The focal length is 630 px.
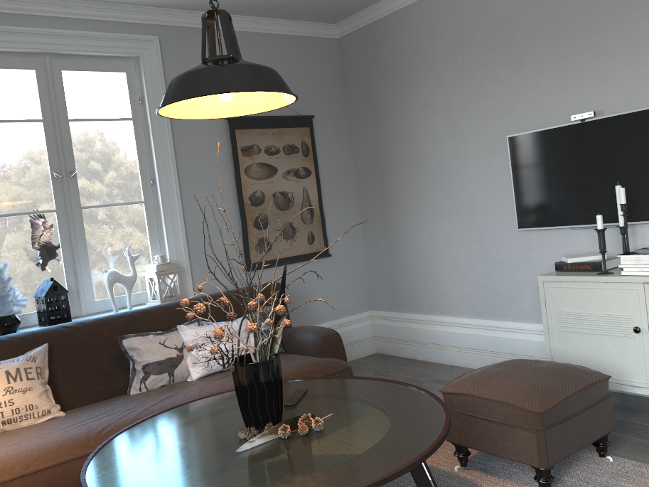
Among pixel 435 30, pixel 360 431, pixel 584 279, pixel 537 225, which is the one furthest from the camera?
pixel 435 30

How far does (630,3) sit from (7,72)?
3.56 m

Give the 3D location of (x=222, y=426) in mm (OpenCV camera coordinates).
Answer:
(-390, 696, 2417)

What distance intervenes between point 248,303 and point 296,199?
8.84ft

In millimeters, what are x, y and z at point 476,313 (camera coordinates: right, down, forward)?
(1074, 496, 4443)

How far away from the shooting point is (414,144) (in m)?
4.70

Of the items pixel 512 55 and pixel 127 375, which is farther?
pixel 512 55

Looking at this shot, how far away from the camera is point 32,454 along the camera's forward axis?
8.52ft

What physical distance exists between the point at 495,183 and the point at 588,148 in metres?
0.71

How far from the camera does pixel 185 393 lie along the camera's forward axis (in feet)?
10.3

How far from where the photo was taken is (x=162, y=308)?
366 centimetres

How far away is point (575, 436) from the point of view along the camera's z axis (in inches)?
100

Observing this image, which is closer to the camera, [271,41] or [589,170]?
[589,170]

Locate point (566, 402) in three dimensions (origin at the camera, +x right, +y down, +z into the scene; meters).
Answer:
(0.97, 0.63, 2.51)

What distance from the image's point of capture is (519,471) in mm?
2729

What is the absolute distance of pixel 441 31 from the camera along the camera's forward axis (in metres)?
4.35

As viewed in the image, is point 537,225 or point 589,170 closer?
point 589,170

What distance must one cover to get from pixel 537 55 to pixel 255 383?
2.73m

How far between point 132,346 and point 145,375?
163mm

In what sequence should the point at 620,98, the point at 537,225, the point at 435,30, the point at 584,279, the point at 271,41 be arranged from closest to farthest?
the point at 584,279
the point at 620,98
the point at 537,225
the point at 435,30
the point at 271,41

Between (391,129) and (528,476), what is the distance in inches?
115

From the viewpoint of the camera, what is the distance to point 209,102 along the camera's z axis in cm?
243

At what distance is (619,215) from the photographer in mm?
3251
